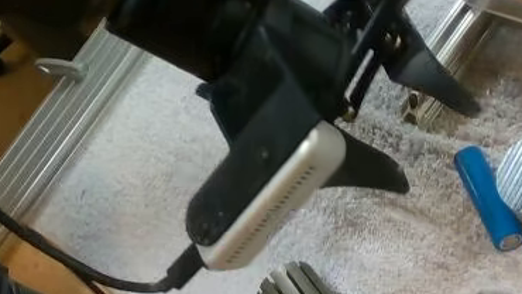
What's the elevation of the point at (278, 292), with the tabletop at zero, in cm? 3.6
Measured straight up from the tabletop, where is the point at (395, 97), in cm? 0.0
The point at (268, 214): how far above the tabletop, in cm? 16.5
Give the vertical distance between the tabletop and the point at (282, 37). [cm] 18.9
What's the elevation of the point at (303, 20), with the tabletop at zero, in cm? 18.0
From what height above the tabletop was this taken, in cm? 41.8
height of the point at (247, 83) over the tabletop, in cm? 19.0
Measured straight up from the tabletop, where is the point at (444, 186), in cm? 0.0
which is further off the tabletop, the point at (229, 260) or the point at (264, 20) point at (264, 20)
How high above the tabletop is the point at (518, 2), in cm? 4.4
